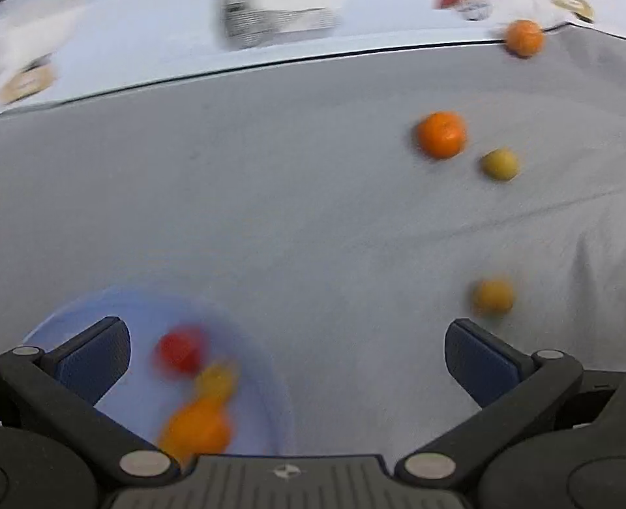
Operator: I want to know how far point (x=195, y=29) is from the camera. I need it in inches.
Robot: 17.8 inches
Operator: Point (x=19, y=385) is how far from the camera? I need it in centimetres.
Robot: 7.8 centimetres
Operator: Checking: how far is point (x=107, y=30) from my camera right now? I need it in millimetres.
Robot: 448 millimetres
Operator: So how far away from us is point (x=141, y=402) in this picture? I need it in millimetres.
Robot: 291 millimetres
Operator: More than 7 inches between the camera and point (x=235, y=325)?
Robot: yes
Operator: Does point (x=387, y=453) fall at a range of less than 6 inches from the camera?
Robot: no
